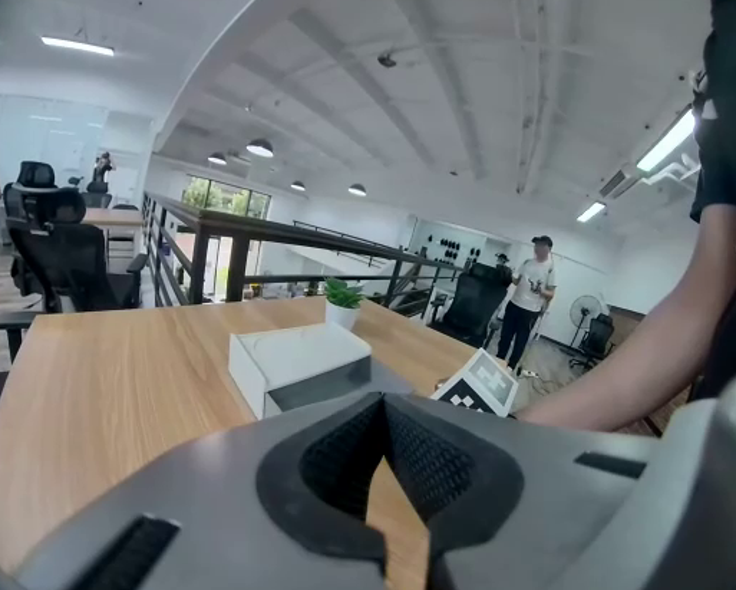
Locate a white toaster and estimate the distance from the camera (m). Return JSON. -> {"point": null, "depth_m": null}
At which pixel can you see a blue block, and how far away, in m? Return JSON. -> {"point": null, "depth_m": null}
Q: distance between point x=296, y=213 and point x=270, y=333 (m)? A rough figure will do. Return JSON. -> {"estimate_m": 6.74}
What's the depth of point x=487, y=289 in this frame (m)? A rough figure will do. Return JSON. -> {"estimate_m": 2.00}
